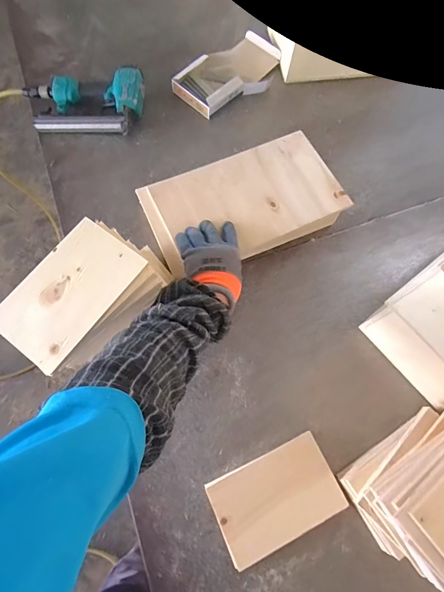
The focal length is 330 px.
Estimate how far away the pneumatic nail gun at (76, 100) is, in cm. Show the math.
Edges: (22, 96), (144, 80)
Physical size ≈ 27.4 cm
Size in the image = √((144 − 22)² + (96 − 80)²) = 123 px
Depth = focal length × physical size ÷ size in the image = 330 × 27.4 ÷ 123 = 73.5 cm
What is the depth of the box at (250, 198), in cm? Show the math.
Edges: (155, 239), (334, 176)
Physical size ≈ 37.9 cm
Size in the image = √((334 − 155)² + (239 − 176)²) = 190 px
Depth = focal length × physical size ÷ size in the image = 330 × 37.9 ÷ 190 = 65.8 cm
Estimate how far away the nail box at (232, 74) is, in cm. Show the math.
Edges: (182, 100), (278, 48)
Physical size ≈ 26.7 cm
Size in the image = √((278 − 182)² + (100 − 48)²) = 109 px
Depth = focal length × physical size ÷ size in the image = 330 × 26.7 ÷ 109 = 80.8 cm
